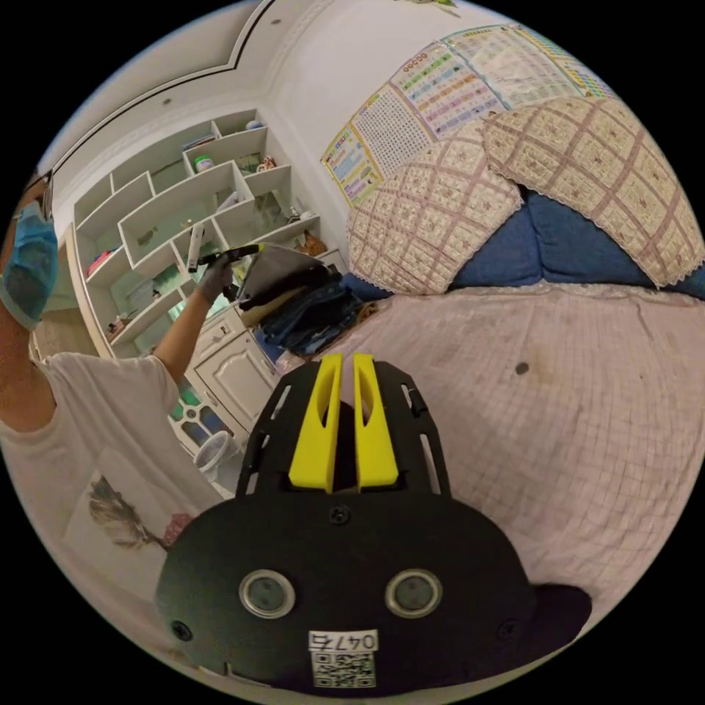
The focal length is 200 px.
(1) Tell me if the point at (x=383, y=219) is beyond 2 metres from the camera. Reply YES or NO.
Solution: NO
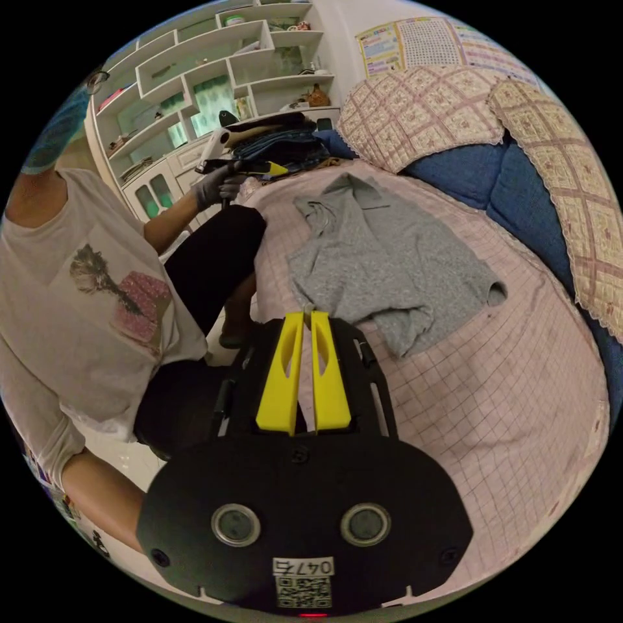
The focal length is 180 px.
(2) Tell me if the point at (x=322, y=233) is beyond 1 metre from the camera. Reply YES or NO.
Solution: NO
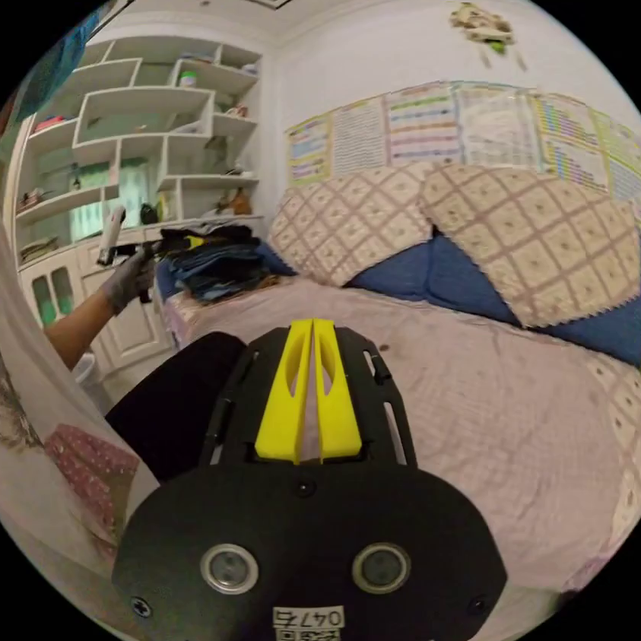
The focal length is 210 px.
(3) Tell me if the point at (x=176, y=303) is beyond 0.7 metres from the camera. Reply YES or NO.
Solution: YES
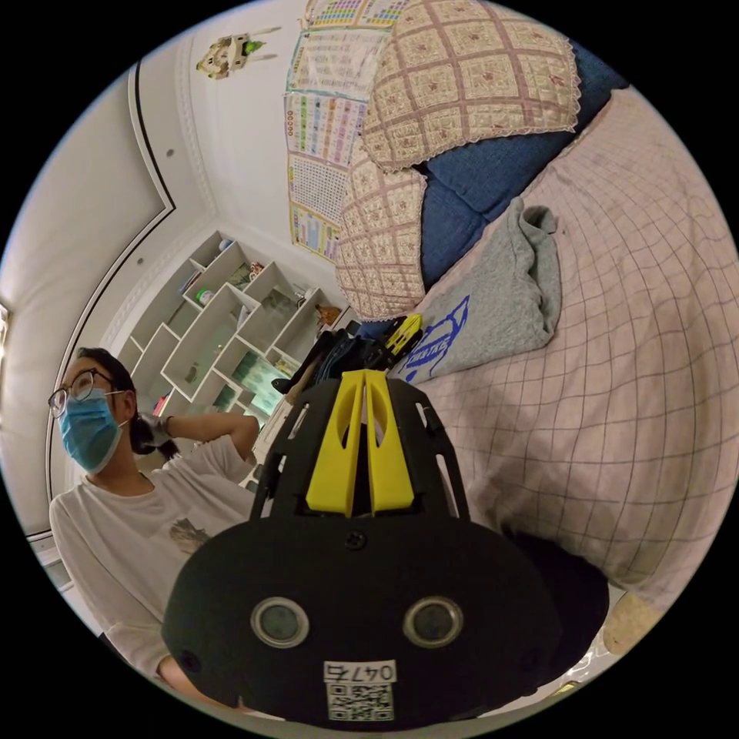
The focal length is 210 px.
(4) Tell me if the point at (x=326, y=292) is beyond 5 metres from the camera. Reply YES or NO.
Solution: NO
